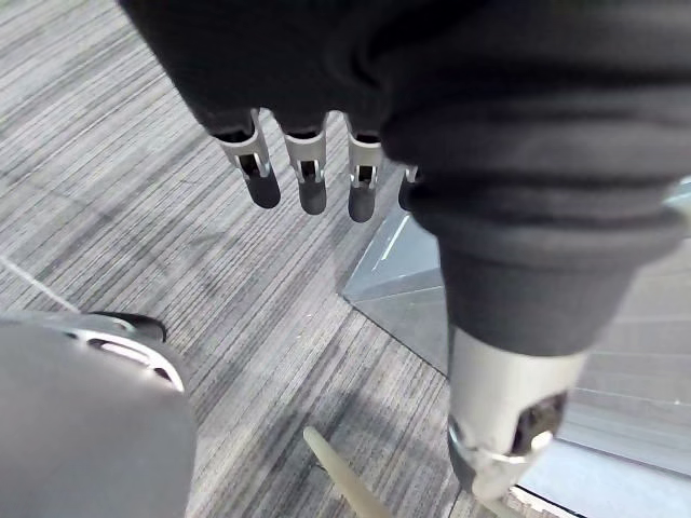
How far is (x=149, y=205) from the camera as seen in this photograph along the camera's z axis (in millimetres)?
518

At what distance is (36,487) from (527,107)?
0.217 meters

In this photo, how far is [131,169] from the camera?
51.7 centimetres

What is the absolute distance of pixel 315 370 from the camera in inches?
22.83

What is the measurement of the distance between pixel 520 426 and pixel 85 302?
0.572 metres

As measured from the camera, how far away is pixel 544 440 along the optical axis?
8.5 cm

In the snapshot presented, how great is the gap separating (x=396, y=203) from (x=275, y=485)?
0.560 meters

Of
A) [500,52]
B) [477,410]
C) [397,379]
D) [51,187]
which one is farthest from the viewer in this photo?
[397,379]

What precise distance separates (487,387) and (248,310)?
1.704 ft

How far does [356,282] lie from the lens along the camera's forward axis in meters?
0.578

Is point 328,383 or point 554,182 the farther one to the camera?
point 328,383

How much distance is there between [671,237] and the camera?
0.056 meters

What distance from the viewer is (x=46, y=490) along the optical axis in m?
0.140

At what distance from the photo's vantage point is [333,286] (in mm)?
618

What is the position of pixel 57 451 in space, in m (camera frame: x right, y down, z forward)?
(-0.142, 0.087, 0.156)

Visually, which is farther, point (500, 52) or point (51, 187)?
point (51, 187)

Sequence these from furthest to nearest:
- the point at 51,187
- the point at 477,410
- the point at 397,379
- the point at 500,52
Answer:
the point at 397,379 > the point at 51,187 > the point at 477,410 > the point at 500,52

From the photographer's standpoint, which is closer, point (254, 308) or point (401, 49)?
point (401, 49)

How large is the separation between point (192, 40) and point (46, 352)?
22.0 centimetres

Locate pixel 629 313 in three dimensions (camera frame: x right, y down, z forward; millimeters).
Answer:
(190, 29, 225)

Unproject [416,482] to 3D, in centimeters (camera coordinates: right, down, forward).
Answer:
(11.7, 40.0, 61.9)

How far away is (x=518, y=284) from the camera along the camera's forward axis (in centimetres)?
5.9

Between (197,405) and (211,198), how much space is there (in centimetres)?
33.4
